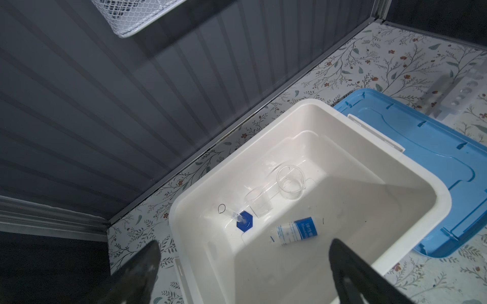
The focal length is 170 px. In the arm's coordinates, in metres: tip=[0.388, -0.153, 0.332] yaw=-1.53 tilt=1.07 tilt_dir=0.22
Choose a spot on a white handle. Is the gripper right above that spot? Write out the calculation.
White handle: pixel (359, 121)
Spot straight below the gripper: (290, 265)
Offset right in the image ≈ 0.156 m
Offset up in the image ≈ 0.187 m
Image right, in the arm's axes = (cos(yaw), sin(yaw)) = (cos(-1.53), sin(-1.53)) = (0.041, -0.999)
Image up, in the arm's axes = (-sin(yaw), cos(yaw)) = (0.999, 0.041)
Move = offset right × image right + offset up × image up = 0.156 × (0.041, -0.999) + 0.187 × (0.999, 0.041) = (0.193, -0.148) m
Goal = tip + move = (0.388, -0.153) + (0.193, -0.148) = (0.581, -0.301) m
Length of the move = √(0.193² + (-0.148)²) = 0.243 m
Lined up (within 0.02 m)? 0.243 ≥ 0.02, so no
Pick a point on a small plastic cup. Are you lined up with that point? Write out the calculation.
Small plastic cup: pixel (290, 174)
Spot straight below the gripper: (290, 265)
Offset right in the image ≈ 0.028 m
Offset up in the image ≈ 0.182 m
Image right, in the arm's axes = (cos(yaw), sin(yaw)) = (cos(-1.53), sin(-1.53)) = (0.041, -0.999)
Image up, in the arm's axes = (-sin(yaw), cos(yaw)) = (0.999, 0.041)
Move = offset right × image right + offset up × image up = 0.028 × (0.041, -0.999) + 0.182 × (0.999, 0.041) = (0.183, -0.021) m
Goal = tip + move = (0.388, -0.153) + (0.183, -0.021) = (0.571, -0.174) m
Length of the move = √(0.183² + (-0.021)²) = 0.184 m
Lined up (within 0.02 m)? 0.184 ≥ 0.02, so no
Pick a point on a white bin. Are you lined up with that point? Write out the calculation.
White bin: pixel (378, 200)
Spot straight below the gripper: (290, 265)
Offset right in the image ≈ 0.168 m
Offset up in the image ≈ 0.085 m
Image right, in the arm's axes = (cos(yaw), sin(yaw)) = (cos(-1.53), sin(-1.53)) = (0.041, -0.999)
Image up, in the arm's axes = (-sin(yaw), cos(yaw)) = (0.999, 0.041)
Move = offset right × image right + offset up × image up = 0.168 × (0.041, -0.999) + 0.085 × (0.999, 0.041) = (0.092, -0.164) m
Goal = tip + move = (0.388, -0.153) + (0.092, -0.164) = (0.480, -0.317) m
Length of the move = √(0.092² + (-0.164)²) = 0.188 m
Lined up (within 0.02 m)? 0.188 ≥ 0.02, so no
